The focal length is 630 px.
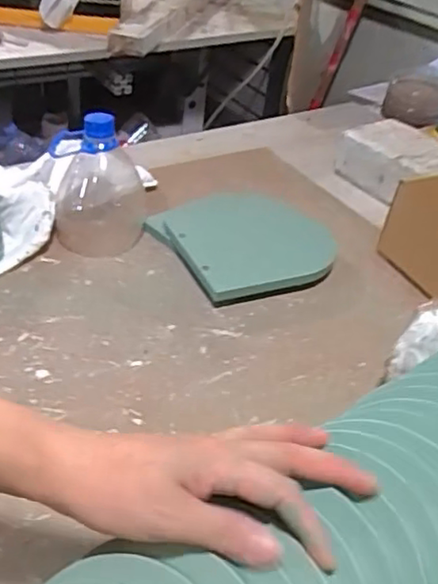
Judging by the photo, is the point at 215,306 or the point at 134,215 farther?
the point at 134,215

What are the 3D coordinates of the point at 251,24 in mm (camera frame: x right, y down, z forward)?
(71, -622, 1574)

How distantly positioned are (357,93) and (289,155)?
1.326ft

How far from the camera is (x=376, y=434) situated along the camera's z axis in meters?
0.362

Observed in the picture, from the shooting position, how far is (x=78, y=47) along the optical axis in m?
1.442

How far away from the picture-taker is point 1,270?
664 millimetres

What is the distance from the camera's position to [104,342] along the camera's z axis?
0.584 meters

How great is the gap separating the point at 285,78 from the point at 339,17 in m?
0.183

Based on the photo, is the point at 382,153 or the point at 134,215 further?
the point at 382,153

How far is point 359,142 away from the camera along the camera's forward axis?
2.877 feet

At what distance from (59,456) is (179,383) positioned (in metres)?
0.287

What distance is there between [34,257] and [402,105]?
0.694 meters

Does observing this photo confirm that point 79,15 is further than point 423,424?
Yes

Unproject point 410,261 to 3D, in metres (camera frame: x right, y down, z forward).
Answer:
(0.227, -0.032, 0.776)

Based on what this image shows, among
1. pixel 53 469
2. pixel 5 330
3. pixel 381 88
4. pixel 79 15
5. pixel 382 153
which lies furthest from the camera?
pixel 79 15

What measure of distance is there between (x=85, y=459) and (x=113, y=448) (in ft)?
0.049

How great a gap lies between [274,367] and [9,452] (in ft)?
1.119

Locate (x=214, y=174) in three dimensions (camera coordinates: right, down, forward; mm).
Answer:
(-9, -156, 886)

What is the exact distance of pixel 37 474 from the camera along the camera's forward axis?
0.277 m

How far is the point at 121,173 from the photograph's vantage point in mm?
782

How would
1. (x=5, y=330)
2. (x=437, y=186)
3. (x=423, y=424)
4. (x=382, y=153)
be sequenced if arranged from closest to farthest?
(x=423, y=424), (x=5, y=330), (x=437, y=186), (x=382, y=153)

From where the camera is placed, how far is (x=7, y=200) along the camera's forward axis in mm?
674

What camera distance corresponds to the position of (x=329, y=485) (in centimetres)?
32.1
